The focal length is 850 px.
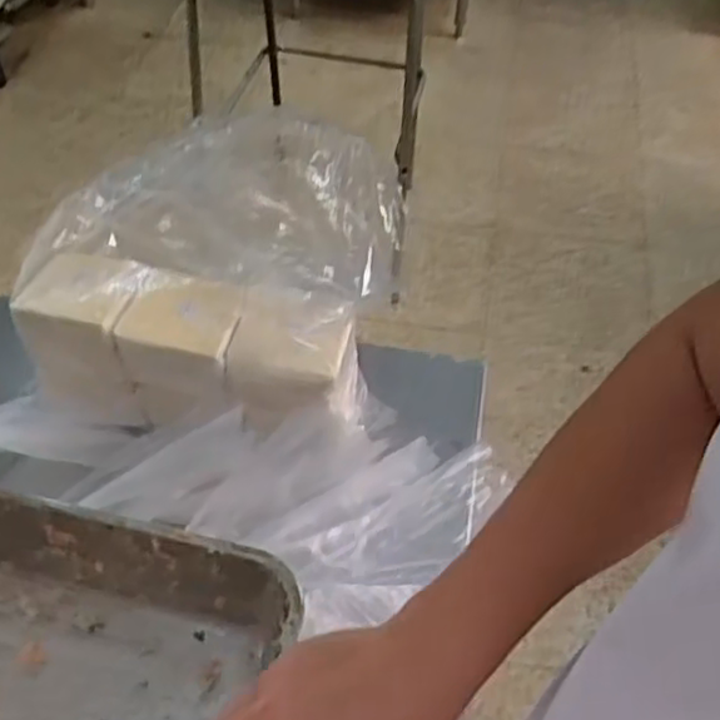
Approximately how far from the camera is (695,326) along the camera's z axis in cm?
47.5

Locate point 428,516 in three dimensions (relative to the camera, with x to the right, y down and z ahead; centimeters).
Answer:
(6.1, 13.9, 74.2)

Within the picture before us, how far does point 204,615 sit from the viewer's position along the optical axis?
66.9 cm

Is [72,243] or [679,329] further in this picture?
[72,243]

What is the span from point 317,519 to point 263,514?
46 millimetres

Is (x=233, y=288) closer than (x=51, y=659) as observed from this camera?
No

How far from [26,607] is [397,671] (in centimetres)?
38.3

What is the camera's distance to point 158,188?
75.9cm

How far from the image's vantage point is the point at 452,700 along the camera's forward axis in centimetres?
42.3

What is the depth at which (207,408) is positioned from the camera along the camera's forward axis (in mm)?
741

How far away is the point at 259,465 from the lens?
0.71 metres

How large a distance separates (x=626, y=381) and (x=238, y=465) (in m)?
0.35

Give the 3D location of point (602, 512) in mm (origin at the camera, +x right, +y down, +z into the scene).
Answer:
(132, 83, 455)

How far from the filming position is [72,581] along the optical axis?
0.69 metres

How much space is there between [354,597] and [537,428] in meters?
1.50

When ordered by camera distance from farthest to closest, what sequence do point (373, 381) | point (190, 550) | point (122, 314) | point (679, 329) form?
point (373, 381), point (122, 314), point (190, 550), point (679, 329)

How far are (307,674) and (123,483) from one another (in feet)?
1.05

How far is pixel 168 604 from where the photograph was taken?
67.1 centimetres

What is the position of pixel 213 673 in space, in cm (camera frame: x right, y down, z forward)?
(-11.3, 24.2, 64.6)

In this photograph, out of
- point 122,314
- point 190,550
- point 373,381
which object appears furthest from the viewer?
point 373,381

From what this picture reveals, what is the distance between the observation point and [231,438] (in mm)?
703

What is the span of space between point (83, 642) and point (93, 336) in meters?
0.25
